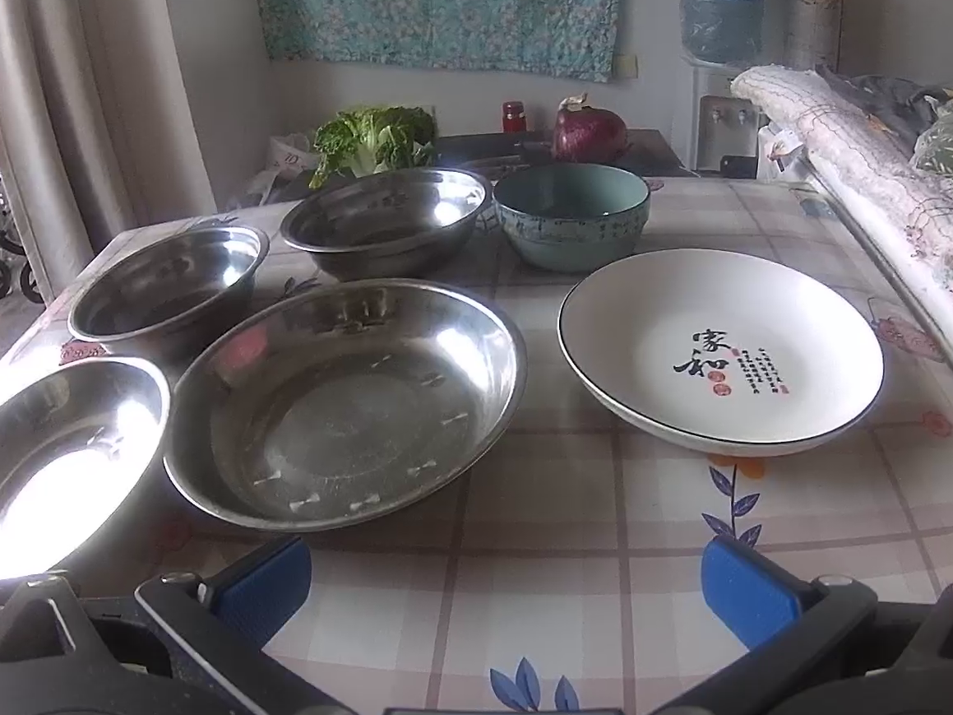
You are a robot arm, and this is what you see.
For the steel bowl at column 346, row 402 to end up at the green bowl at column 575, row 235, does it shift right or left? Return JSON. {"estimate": "right"}
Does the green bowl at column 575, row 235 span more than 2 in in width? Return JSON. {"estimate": true}
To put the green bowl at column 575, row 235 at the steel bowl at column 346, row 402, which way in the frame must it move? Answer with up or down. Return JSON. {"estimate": "down"}
